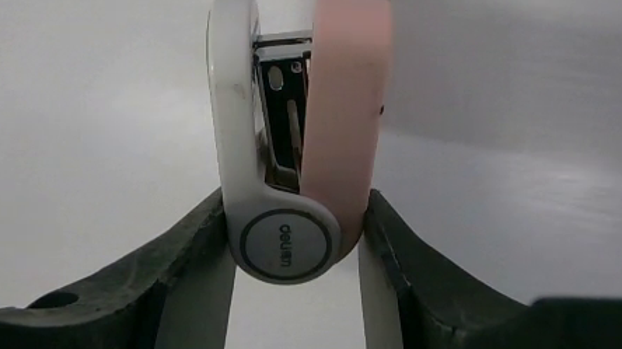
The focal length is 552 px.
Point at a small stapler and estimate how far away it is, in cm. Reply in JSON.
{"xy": [349, 93], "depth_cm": 11.3}
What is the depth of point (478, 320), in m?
0.04
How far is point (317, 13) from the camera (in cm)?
11.2
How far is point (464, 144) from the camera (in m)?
0.16
